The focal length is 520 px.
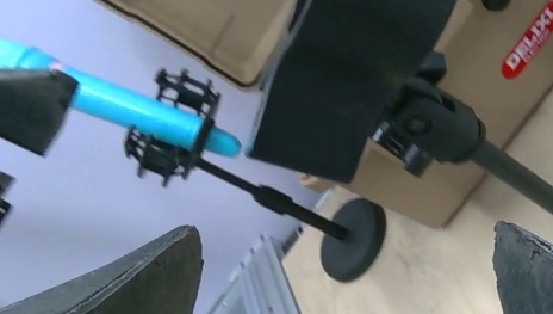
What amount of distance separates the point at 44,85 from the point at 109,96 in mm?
217

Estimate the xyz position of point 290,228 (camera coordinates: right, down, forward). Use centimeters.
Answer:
(2.4, 11.5, 83.5)

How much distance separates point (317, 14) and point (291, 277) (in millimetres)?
626

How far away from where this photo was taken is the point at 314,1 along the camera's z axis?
5.70 inches

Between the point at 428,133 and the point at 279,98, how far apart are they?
0.194 feet

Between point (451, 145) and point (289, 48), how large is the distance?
7.6 centimetres

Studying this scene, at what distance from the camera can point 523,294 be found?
0.11 metres

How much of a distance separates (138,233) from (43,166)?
0.16 m

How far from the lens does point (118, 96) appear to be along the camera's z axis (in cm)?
47.2

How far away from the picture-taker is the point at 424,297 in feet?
1.65

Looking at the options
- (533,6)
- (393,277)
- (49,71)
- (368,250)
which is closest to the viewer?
(49,71)

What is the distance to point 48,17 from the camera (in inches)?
26.10

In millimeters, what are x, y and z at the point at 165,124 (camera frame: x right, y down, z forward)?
(-94, -27, 464)

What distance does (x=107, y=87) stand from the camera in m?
0.48

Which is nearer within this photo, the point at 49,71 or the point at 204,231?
the point at 49,71

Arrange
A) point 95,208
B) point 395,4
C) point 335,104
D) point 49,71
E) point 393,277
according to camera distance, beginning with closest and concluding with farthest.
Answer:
1. point 395,4
2. point 335,104
3. point 49,71
4. point 393,277
5. point 95,208

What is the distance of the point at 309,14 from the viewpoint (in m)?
0.15

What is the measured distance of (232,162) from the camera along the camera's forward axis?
30.86 inches

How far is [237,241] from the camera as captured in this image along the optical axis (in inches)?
33.26

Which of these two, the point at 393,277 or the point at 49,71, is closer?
the point at 49,71

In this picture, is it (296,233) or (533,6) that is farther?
(296,233)

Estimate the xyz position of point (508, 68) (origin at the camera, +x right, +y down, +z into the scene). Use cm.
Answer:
(21.0, -8.0, 44.6)

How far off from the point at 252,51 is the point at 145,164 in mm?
256
